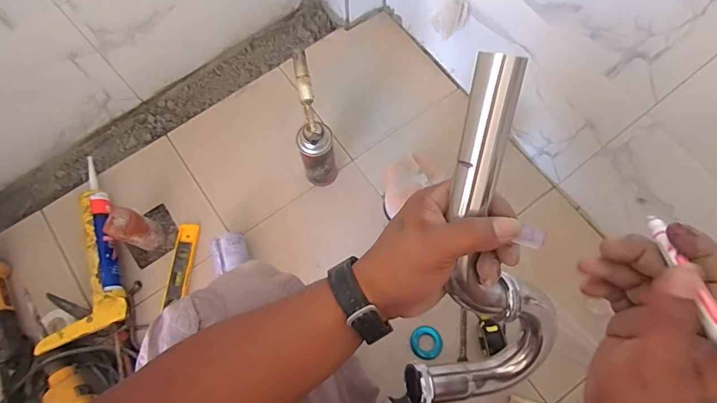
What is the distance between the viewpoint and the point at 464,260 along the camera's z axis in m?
0.327

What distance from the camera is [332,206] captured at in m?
0.912

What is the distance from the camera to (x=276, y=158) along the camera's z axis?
92.7 centimetres

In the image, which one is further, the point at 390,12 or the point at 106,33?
the point at 390,12

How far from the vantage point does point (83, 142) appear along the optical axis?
94.5 cm

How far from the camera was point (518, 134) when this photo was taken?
2.967 ft

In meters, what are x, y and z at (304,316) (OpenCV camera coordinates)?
(-0.041, 0.086, 0.320)

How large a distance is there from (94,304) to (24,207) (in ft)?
1.222

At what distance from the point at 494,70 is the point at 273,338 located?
0.242 m

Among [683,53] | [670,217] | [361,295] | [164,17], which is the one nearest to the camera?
[361,295]

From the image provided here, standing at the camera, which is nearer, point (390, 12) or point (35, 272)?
point (35, 272)

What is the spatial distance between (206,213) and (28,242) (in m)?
0.383

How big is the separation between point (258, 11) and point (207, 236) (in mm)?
534

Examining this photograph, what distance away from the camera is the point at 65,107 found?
0.854 metres

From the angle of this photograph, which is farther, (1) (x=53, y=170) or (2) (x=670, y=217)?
(1) (x=53, y=170)

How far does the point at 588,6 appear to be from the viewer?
0.601 meters

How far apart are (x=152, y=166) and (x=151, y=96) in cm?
17.1

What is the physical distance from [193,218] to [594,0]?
798 mm

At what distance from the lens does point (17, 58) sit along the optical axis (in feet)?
2.346

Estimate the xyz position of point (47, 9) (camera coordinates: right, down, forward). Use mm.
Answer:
(-510, -315, 692)

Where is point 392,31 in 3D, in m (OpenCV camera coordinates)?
(0.079, -0.402, 1.020)

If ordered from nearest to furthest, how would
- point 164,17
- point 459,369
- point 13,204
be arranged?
1. point 459,369
2. point 164,17
3. point 13,204

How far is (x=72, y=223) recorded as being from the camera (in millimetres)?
911
